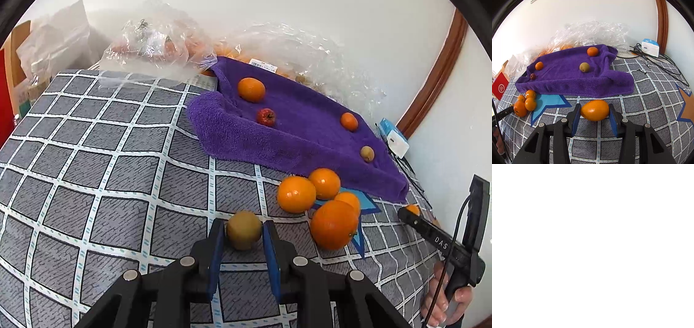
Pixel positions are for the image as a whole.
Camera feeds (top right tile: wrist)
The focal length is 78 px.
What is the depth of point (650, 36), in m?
0.325
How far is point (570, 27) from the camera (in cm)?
32.5
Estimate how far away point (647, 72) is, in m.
0.182
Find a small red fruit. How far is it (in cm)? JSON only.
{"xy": [532, 76], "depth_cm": 21.4}
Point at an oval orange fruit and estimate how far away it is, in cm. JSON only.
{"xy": [594, 110], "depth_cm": 9.4}
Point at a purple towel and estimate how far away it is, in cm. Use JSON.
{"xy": [570, 75], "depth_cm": 20.6}
